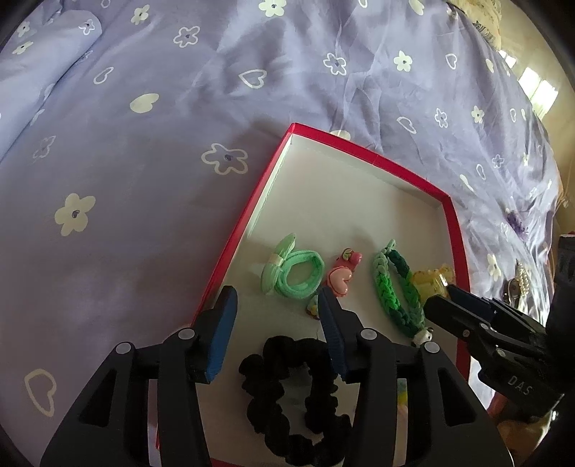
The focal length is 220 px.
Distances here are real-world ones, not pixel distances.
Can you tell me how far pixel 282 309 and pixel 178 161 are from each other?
0.147 meters

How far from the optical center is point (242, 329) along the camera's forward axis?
0.419 feet

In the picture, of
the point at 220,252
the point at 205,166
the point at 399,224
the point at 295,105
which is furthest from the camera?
the point at 295,105

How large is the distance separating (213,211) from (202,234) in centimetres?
2.1

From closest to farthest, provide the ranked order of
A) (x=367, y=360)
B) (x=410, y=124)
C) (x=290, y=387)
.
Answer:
(x=367, y=360) → (x=290, y=387) → (x=410, y=124)

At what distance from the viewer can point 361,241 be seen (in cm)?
18.1

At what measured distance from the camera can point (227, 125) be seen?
8.13 inches

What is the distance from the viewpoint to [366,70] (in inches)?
10.67

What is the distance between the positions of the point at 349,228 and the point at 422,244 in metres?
0.090

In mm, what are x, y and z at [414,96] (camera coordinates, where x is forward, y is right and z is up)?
(291, 254, 260)

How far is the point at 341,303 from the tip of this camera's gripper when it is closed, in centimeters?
5.1

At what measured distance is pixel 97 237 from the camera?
125 mm

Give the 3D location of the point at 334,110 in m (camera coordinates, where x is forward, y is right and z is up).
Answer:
(0.257, 0.076, 0.169)

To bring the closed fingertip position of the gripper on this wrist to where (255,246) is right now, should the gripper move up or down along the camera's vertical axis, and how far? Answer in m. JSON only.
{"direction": "up", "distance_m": 0.027}

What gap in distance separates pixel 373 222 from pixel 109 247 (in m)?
0.222

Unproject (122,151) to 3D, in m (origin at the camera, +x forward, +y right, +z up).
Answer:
(0.161, -0.148, 0.081)

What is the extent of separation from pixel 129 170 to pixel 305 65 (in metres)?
0.274

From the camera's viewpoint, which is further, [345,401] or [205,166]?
[205,166]

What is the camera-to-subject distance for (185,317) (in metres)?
0.119

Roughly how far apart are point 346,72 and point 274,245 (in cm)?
30.9

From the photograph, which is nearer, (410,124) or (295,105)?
(295,105)

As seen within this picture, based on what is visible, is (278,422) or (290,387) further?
(290,387)

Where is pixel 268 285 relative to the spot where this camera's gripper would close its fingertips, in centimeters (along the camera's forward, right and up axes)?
(0.2, -0.5, 0.5)

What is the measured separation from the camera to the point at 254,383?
10.0 cm

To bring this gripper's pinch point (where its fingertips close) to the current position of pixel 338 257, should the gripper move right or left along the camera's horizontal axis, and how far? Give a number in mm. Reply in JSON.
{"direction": "right", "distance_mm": 48}

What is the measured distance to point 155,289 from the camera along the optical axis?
0.401 feet

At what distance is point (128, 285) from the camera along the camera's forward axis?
0.118 meters
